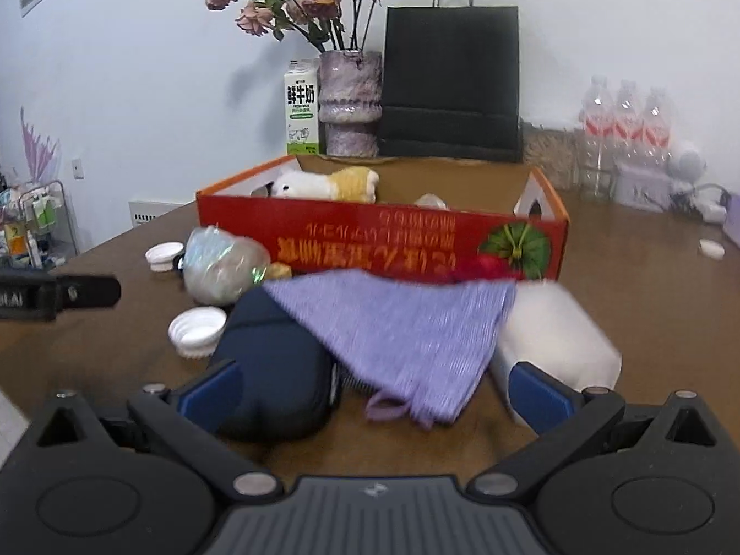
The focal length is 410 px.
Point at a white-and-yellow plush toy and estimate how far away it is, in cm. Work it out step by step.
Location: (353, 184)
Endpoints: (277, 178), (376, 185)
Size in the image = sqrt((376 - 277)^2 + (185 - 178)^2) = 99 px
True size: about 11.7 cm
Distance from the camera = focal length * true size / size in the image = 410 * 11.7 / 99 = 48.5 cm
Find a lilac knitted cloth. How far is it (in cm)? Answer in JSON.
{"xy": [420, 342], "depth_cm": 23.0}
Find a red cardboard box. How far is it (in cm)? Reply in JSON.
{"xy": [506, 218], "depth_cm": 29.5}
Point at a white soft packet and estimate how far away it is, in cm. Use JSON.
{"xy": [546, 330], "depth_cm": 21.2}
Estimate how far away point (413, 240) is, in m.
0.322
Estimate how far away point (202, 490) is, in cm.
5.1
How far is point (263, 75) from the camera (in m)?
0.916
